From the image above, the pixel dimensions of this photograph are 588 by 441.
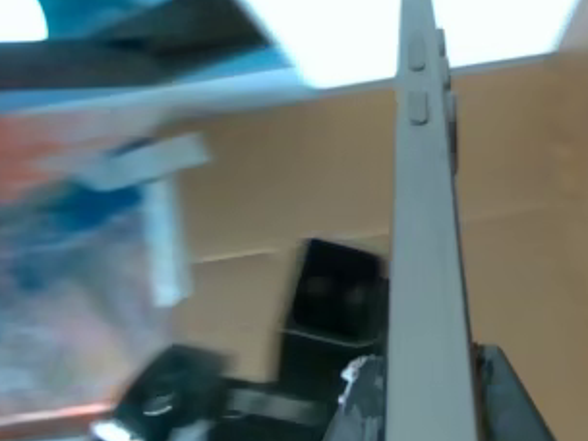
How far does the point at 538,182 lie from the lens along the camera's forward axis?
859mm

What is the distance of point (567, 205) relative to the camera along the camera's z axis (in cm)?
84.7

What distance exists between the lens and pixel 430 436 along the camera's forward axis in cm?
7.0

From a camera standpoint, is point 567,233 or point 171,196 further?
point 171,196

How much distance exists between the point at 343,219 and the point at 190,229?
231 millimetres

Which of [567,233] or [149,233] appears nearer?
[567,233]

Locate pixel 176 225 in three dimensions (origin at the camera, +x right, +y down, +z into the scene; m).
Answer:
(-0.169, 0.005, 0.992)

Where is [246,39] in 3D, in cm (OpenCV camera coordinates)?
(-5.9, -23.6, 82.8)

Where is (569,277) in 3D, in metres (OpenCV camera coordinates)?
(0.389, 0.083, 0.843)

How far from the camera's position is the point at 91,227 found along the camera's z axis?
3.369ft

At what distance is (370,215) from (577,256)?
0.994 ft

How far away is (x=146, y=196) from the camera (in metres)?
1.005

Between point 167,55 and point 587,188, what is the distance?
585 mm

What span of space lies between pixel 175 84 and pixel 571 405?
2.454ft

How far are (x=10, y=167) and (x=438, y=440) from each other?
1.092m

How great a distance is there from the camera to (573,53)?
711 mm

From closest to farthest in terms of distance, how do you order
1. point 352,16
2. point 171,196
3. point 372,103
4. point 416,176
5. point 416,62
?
point 416,176 → point 416,62 → point 352,16 → point 372,103 → point 171,196

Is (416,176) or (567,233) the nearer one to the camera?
(416,176)

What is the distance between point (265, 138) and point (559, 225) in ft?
1.479

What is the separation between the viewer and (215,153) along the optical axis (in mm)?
978

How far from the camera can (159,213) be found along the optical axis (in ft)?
3.278

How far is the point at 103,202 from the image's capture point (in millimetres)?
1022

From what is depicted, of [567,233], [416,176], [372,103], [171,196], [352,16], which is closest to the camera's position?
[416,176]
